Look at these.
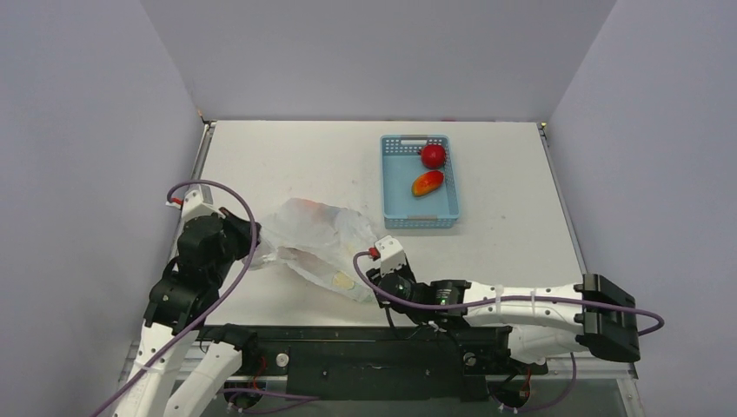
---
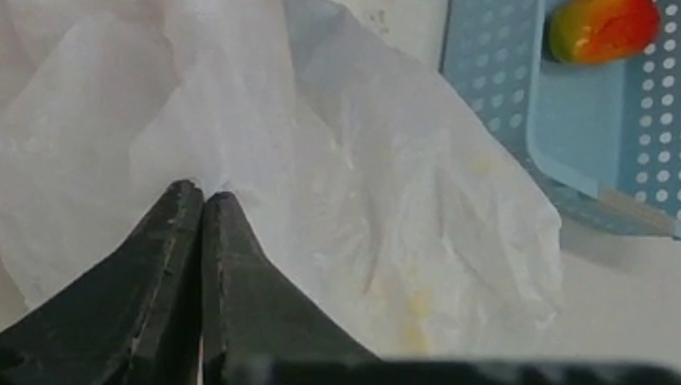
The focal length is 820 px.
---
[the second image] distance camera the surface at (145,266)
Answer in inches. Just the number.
3.9
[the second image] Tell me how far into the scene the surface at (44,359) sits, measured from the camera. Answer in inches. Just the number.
2.8
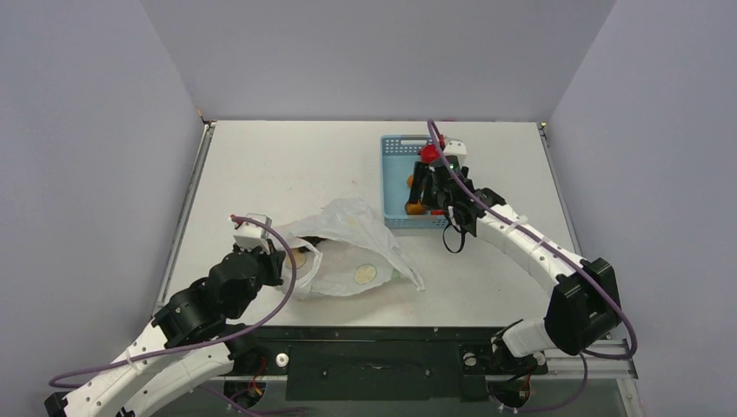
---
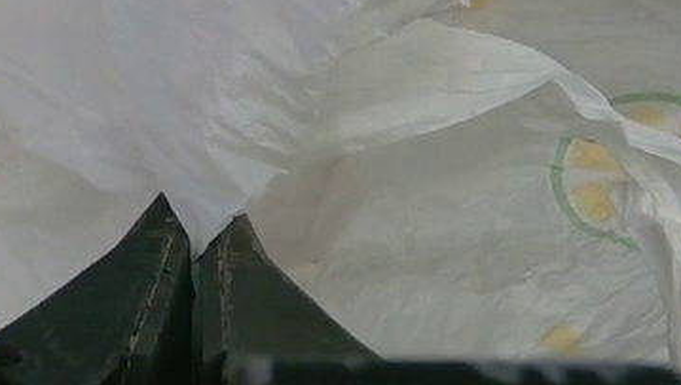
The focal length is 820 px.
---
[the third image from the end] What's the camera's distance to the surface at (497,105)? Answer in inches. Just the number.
19.3
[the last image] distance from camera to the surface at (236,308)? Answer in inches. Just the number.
3.5
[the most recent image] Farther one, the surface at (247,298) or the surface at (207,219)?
surface at (207,219)
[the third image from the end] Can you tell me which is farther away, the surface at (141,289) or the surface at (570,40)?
surface at (570,40)
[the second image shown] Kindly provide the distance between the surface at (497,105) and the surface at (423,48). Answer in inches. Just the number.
3.0
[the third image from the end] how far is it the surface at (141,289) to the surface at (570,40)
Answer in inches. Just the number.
21.3
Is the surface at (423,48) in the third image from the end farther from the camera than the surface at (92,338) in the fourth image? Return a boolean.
True
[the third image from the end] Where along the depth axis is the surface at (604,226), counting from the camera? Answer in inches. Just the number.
24.3
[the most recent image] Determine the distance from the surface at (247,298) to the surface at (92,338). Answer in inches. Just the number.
0.8
